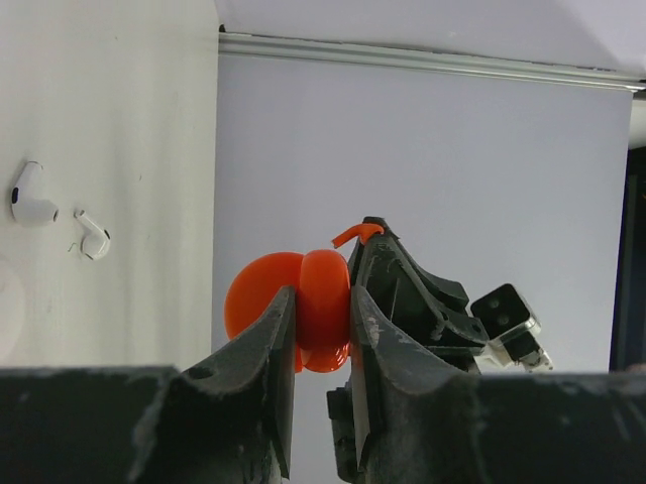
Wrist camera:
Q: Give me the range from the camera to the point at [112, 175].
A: approximately 0.277 meters
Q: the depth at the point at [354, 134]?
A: approximately 0.810 meters
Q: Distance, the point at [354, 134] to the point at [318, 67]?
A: approximately 0.153 meters
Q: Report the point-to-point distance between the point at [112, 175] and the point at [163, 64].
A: approximately 0.168 meters
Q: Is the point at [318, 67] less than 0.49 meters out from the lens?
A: no
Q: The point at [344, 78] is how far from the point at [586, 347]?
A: approximately 0.818 meters
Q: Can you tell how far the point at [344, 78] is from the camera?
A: approximately 0.801 meters
